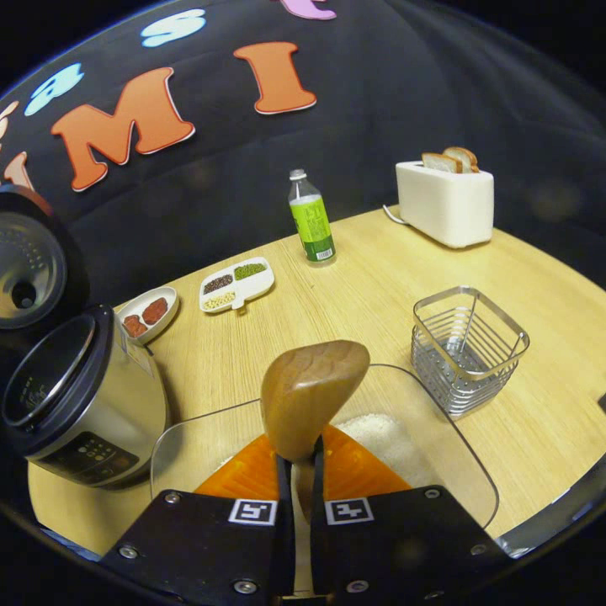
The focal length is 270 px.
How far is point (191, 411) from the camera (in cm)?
30.8
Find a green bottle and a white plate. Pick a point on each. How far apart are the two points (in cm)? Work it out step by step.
Green bottle: at (305, 199), depth ≈ 42.8 cm
White plate: at (249, 287), depth ≈ 50.2 cm
Offset across the image ≈ 19.9 cm
Depth offset = 50.2 − 42.8 = 7.4 cm
Straight-line distance = √(offset across the image² + depth offset²) = √(19.9² + 7.4²) = 21.2 cm
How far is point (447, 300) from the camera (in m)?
0.343
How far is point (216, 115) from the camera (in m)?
0.467
